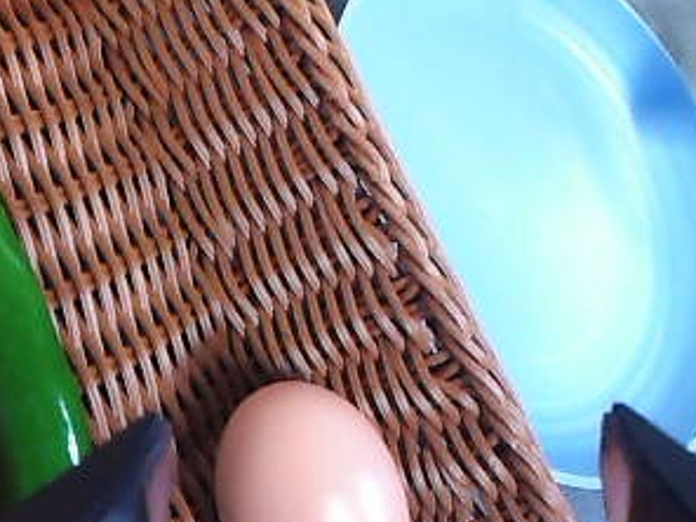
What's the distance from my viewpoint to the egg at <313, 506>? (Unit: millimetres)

252 mm

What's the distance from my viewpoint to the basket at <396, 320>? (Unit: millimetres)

277 mm

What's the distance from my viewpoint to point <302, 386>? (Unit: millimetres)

271 mm

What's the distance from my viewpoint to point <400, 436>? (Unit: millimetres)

285 mm

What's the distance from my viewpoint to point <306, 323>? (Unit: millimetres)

287 mm

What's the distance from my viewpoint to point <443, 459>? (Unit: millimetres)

280 mm

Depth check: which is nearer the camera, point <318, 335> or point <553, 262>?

Point <318, 335>

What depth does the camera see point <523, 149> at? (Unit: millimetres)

395 mm

